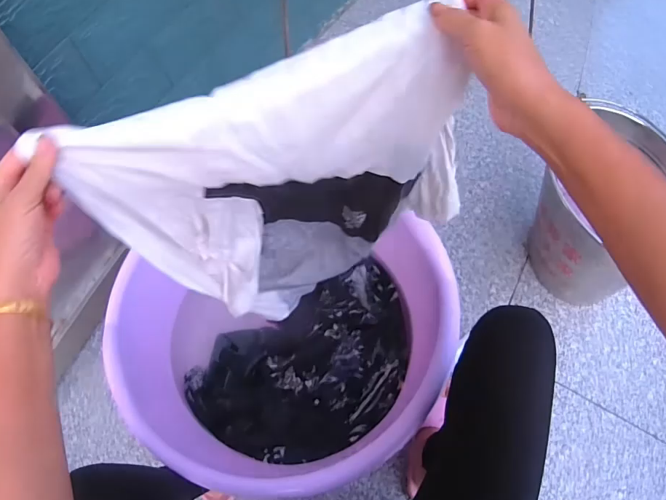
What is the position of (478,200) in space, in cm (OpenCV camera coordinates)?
(32.0, -11.0, 94.1)

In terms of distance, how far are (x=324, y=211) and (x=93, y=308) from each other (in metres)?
0.66

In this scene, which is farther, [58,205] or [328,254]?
[328,254]

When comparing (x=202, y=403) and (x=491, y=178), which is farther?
(x=491, y=178)

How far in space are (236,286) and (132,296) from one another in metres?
0.37

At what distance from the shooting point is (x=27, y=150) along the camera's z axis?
0.27 m

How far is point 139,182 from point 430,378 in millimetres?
462

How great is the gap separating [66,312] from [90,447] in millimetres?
287

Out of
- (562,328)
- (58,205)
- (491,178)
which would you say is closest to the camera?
(58,205)

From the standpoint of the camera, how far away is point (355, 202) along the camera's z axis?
0.45 metres

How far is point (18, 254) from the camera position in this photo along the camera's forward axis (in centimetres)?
24.6

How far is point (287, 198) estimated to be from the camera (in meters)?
0.43

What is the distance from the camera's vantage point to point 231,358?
2.551 feet

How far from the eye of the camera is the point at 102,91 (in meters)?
0.72

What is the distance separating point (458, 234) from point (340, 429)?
0.47 m

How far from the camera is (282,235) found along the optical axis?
0.49m

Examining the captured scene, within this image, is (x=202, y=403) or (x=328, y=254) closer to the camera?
(x=328, y=254)

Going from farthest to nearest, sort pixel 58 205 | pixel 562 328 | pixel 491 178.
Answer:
pixel 491 178 → pixel 562 328 → pixel 58 205

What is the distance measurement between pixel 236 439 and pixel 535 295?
2.075ft

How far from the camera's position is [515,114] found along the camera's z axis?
10.14 inches

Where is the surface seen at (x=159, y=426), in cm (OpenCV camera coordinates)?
(-26.4, 27.1, 61.2)

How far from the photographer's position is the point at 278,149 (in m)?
0.34

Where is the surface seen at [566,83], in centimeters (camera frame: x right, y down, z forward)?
(68.9, -48.9, 111.2)
